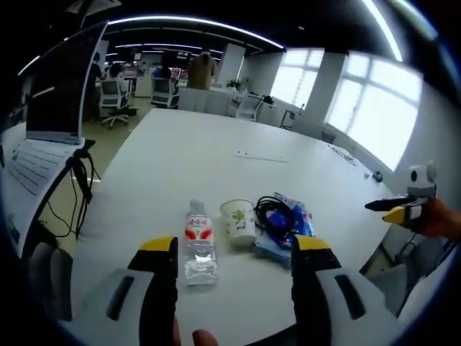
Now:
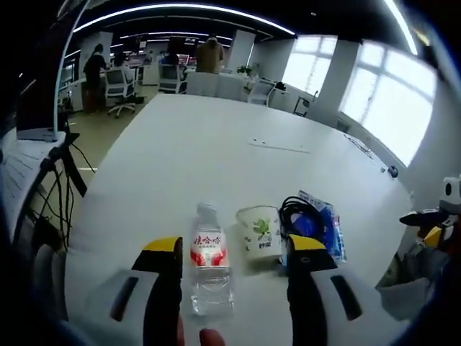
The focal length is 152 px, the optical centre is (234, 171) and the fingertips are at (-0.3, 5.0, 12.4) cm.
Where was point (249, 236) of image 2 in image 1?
[229, 222]
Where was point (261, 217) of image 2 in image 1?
[238, 208]
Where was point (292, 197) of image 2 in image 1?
[266, 197]
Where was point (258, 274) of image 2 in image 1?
[240, 254]
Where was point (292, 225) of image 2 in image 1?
[267, 219]
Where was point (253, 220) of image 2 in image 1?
[232, 210]
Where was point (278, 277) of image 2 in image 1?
[256, 258]
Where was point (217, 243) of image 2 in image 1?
[204, 224]
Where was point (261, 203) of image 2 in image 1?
[239, 198]
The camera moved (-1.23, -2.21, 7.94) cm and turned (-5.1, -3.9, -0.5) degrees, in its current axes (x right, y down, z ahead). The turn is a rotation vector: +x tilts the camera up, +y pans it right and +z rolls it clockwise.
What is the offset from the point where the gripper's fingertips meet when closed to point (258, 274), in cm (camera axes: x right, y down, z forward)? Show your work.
Match in image 1: (240, 254)
Lens distortion: too large to triangulate
Estimated depth ≈ 19.7 cm
Right of the camera ≈ 3.8 cm
Down from the camera ≈ 16.0 cm
Offset = (right, down, depth) - fingertips = (3.8, 16.0, 19.7) - (-0.3, 5.0, 12.4) = (4.1, 11.0, 7.3) cm
Between the fingers? no
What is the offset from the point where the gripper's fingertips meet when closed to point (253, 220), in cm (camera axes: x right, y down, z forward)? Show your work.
Match in image 1: (232, 210)
Lens distortion: small
Corrected for the turn = (232, 210) rotated by (5.1, 3.9, 0.5) degrees = (242, 196)
Parallax in y = 196 - 220 = -24 px
Pixels from centre = 196 - 171 = 25 px
Depth = (focal length · move down - pixels from centre · move ahead) / parallax = (152 · (-2.21) - 25 · 7.94) / (-24) = (-335.92 - 198.5) / (-24) = -534.42 / (-24) = 22.3 cm
Right of the camera = (x - centre x) · depth / focal length = (253 - 234) · 22.3 / 152 = 2.8 cm
Down from the camera = (y - centre y) · depth / focal length = (220 - 171) · 22.3 / 152 = 7.2 cm
Offset = (right, down, depth) - fingertips = (2.8, 7.2, 22.3) - (-0.3, 5.0, 12.4) = (3.1, 2.2, 9.9) cm
Between the fingers? no
